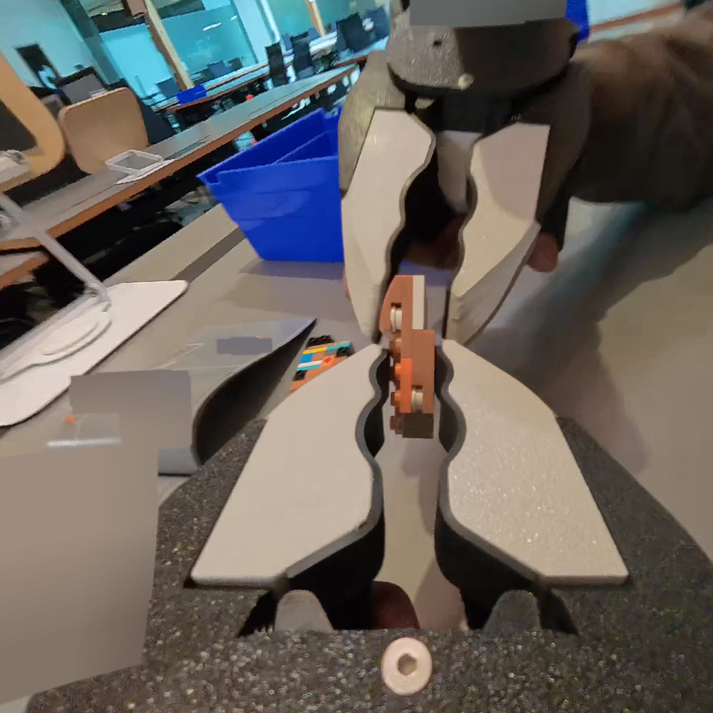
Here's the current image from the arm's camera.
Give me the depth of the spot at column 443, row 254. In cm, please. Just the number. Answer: 20.4
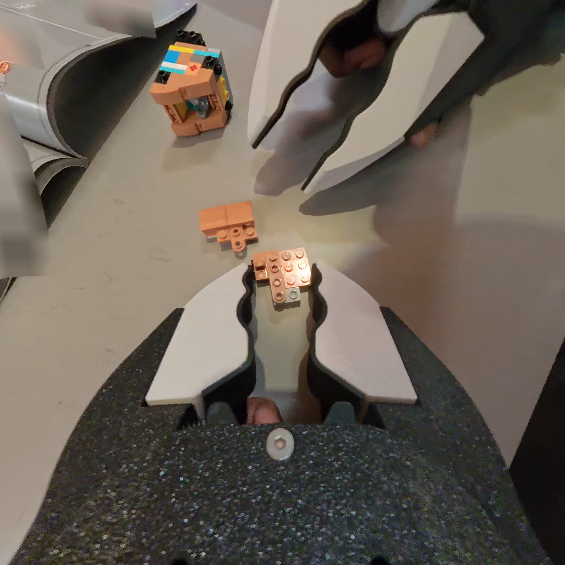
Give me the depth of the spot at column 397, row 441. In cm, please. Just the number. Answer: 5.0
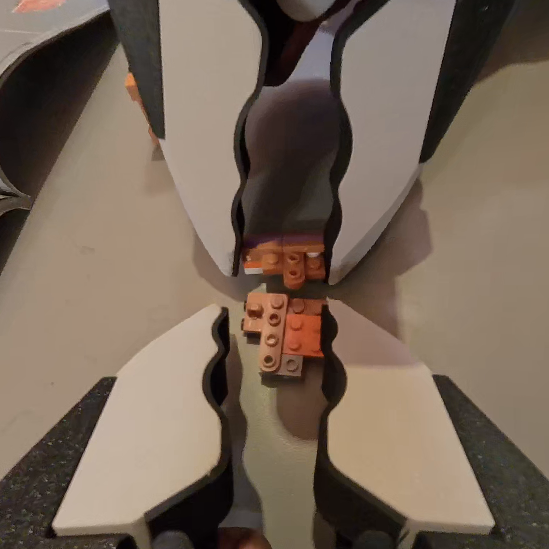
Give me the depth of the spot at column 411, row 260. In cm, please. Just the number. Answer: 16.6
